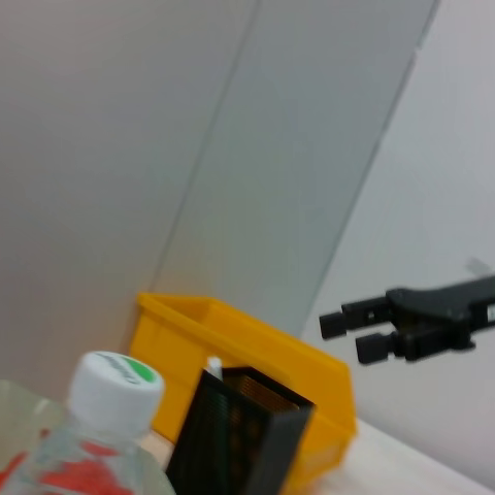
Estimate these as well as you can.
estimated width of the bottle cap: 0.03 metres.
larger camera distance the bottle cap or the yellow trash can: The yellow trash can.
